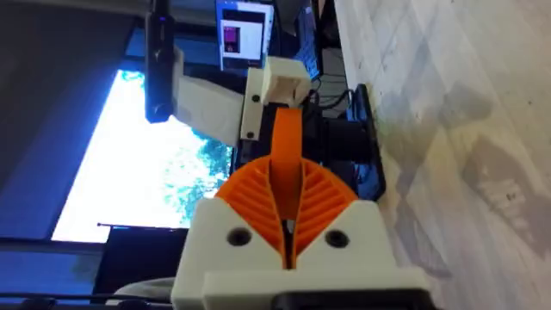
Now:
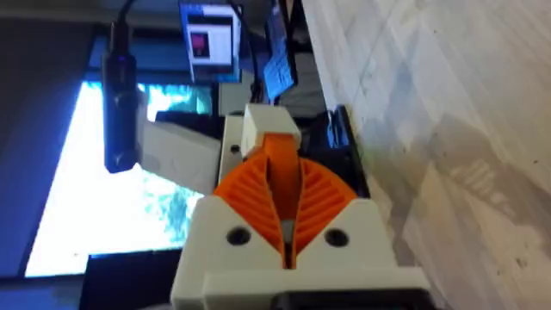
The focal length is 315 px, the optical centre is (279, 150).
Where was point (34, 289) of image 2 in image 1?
[58, 253]
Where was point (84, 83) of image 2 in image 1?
[119, 72]
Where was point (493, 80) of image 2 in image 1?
[501, 38]
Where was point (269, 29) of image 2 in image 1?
[300, 25]
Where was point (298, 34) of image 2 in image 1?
[328, 30]
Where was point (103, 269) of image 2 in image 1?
[124, 242]
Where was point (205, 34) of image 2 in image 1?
[237, 28]
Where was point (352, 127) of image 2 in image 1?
[370, 102]
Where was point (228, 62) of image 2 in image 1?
[257, 57]
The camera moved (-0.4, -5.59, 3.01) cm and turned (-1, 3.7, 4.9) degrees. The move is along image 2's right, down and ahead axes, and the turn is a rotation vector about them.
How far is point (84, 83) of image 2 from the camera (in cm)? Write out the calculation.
Same point in image 1: (119, 72)
Lens distortion: small
With the camera's turn undone = (119, 72) rotated by (1, -3.7, -4.9) degrees = (85, 79)
Disparity in y = 79 - 83 = -4 px, too small to triangulate
Depth by eye: about 201.6 cm
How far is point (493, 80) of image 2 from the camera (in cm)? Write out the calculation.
Same point in image 1: (501, 38)
Lens distortion: small
With the camera's turn undone = (501, 38) rotated by (1, -3.7, -4.9) degrees = (463, 19)
Disparity in y = 19 - 80 = -61 px
Pixels from centre = 19 - 150 = -131 px
Depth = (focal length * move down - pixels from centre * move ahead) / disparity = (315 * (-5.59) - (-131) * 3.01) / (-61) = (-1760.85 - (-394.31)) / (-61) = -1366.54 / (-61) = 22.4 cm
